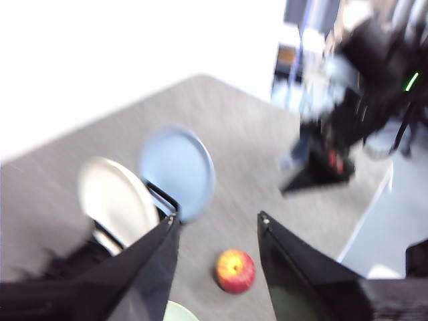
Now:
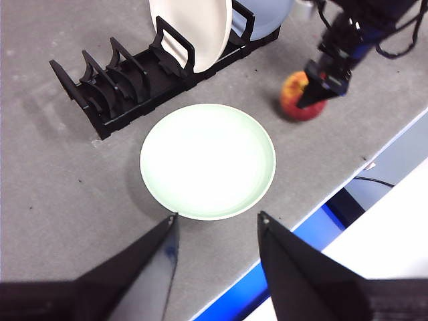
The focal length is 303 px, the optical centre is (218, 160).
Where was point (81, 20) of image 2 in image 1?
[20, 217]
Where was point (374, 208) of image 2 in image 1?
out of view
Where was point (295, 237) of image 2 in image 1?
on the gripper
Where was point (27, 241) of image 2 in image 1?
out of view
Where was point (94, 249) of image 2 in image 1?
out of view
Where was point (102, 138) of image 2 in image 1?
out of view
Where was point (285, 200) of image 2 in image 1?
out of view
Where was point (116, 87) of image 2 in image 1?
hidden
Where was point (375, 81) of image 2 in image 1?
hidden
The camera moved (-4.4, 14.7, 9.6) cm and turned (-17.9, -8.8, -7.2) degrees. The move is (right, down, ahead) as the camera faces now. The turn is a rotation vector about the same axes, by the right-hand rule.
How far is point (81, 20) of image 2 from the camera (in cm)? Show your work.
Same point in image 1: (20, 217)
Lens distortion: small
Corrected for the turn = (20, 217) rotated by (17.9, 8.8, 7.2) degrees = (81, 100)
Disparity in y = 100 - 20 = 80 px
Pixels from centre = 100 - 160 = -60 px
Depth = (focal length × move down - pixels from centre × move ahead) / disparity = (303 × 14.7 - (-60) × 9.6) / 80 = (4454.1 - (-576)) / 80 = 5030.1 / 80 = 62.9 cm
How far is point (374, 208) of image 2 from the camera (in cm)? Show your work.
Same point in image 1: out of view, so can't triangulate
Depth ≈ 44.5 cm
